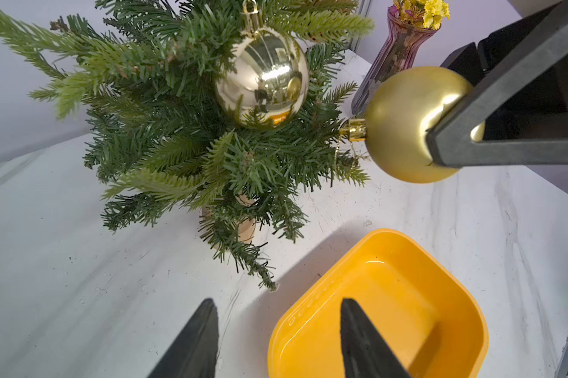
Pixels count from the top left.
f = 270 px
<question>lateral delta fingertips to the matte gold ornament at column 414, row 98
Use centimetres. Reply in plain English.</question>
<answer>6.2 cm right.</answer>
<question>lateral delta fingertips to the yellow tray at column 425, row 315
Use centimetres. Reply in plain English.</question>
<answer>19.4 cm right.</answer>
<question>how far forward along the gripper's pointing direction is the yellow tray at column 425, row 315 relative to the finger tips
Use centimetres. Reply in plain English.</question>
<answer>Close to 17.4 cm.</answer>
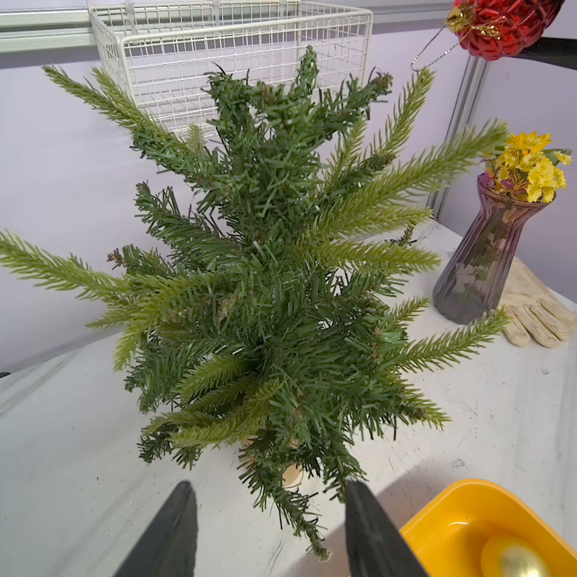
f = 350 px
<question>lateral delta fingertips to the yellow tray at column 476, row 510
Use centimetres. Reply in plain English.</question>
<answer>21.0 cm right.</answer>
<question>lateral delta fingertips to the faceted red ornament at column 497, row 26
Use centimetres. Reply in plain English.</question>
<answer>12.6 cm right.</answer>
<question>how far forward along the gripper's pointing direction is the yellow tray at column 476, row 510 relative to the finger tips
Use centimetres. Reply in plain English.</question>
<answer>Close to 16.9 cm.</answer>
